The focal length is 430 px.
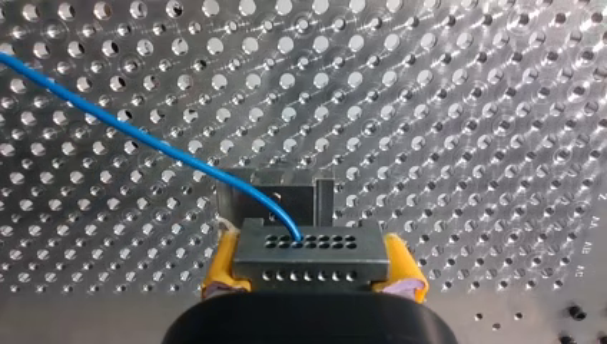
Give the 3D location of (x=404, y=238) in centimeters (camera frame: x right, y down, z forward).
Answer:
(6.6, 3.6, 28.6)

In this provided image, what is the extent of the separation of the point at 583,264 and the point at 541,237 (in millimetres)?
38

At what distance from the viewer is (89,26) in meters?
0.233

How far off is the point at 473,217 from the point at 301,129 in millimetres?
125

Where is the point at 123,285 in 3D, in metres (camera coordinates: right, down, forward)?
(-0.128, 0.071, 0.304)

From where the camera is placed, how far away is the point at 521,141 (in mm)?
258

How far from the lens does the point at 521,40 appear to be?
234 millimetres

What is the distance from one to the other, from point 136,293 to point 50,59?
6.30 inches

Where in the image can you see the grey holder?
[277, 194]

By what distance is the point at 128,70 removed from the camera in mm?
242

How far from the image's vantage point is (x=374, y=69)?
241 mm

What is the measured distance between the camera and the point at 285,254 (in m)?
0.102

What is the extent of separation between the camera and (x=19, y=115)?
252 millimetres

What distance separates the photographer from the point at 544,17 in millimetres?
229

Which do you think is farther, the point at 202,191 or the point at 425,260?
the point at 425,260

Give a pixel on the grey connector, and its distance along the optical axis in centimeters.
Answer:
(308,254), 10.2 centimeters

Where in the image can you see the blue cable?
(145, 136)

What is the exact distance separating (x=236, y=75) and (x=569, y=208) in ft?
0.728

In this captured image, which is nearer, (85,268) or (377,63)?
(377,63)

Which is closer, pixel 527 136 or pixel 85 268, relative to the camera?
pixel 527 136
